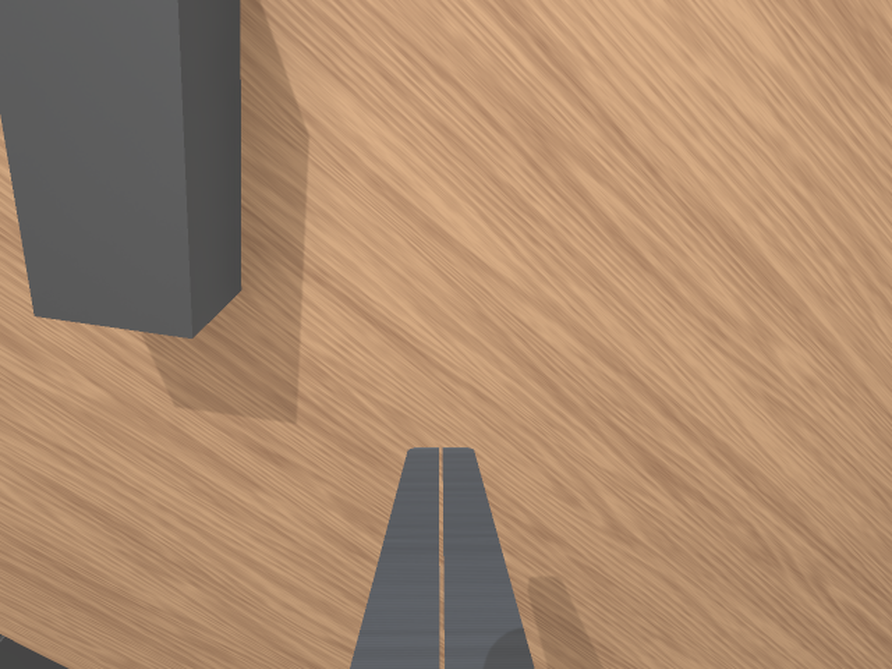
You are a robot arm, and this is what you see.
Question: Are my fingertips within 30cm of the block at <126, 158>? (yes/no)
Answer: Yes

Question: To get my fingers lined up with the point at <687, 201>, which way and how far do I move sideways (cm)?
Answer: Looks like 8.2cm right.

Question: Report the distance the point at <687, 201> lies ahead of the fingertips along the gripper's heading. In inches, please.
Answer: About 3.6in, forward only.

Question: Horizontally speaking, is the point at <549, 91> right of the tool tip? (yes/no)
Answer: Yes

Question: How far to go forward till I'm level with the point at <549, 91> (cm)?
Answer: About 9.4cm.

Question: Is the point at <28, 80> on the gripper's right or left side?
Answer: I'm going with left.

